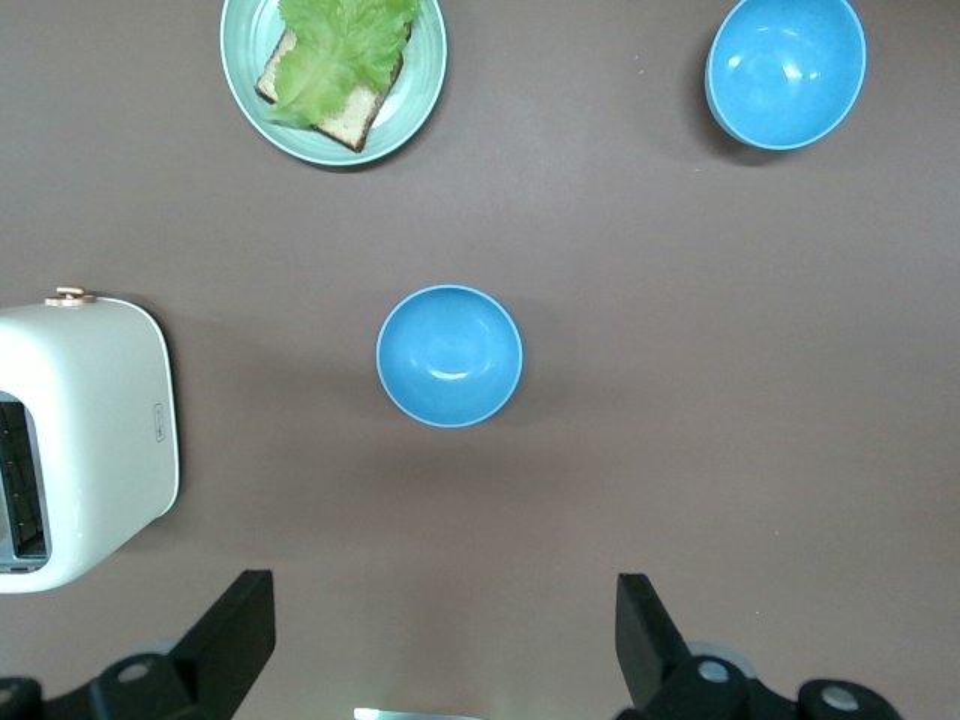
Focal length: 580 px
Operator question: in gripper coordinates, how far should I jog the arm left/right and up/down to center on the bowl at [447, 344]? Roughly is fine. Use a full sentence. The alignment correction needed for the bowl at [447, 344] in gripper coordinates is 27 millimeters to the left and 48 millimeters up.
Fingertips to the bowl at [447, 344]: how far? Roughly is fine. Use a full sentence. Distance from the claw tips to the bowl at [447, 344] is estimated at 423 millimeters.
